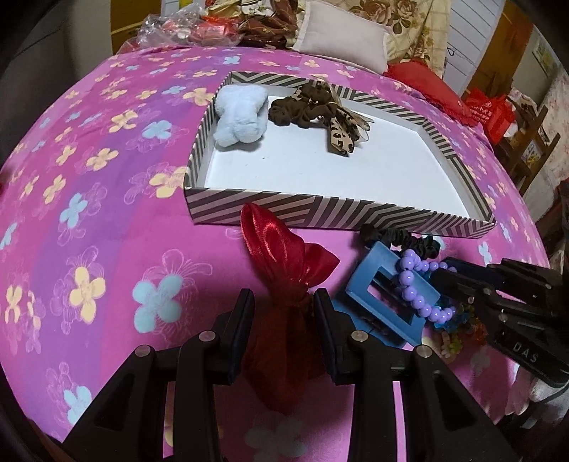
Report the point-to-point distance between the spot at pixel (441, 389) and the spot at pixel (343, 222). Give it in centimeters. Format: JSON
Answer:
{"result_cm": 12.6}
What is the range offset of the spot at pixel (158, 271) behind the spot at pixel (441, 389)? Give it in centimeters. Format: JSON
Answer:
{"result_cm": 8.1}
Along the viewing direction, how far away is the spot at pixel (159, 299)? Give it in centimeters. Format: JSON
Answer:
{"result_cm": 11.7}
